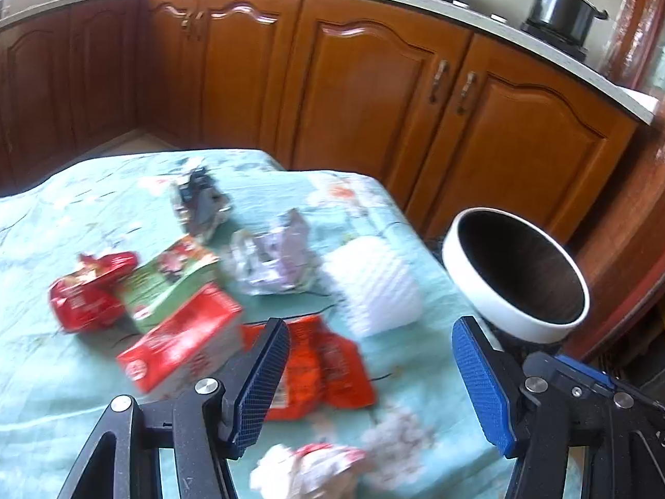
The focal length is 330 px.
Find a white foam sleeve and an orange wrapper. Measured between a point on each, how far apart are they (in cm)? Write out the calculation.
White foam sleeve: pixel (371, 290), depth ≈ 22.4 cm
Orange wrapper: pixel (329, 368), depth ≈ 20.8 cm
Gap in the image plane ≈ 6.0 cm
Depth gap = 22.4 - 20.8 = 1.6 cm
Total distance = sqrt(gap in the image plane^2 + depth gap^2) = sqrt(6.0^2 + 1.6^2) = 6.2 cm
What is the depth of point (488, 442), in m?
0.183
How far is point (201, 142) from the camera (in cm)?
104.8
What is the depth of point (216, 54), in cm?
84.0
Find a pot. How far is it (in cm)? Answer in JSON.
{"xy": [563, 9], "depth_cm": 59.5}
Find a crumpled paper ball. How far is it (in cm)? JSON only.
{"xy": [309, 477], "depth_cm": 11.5}
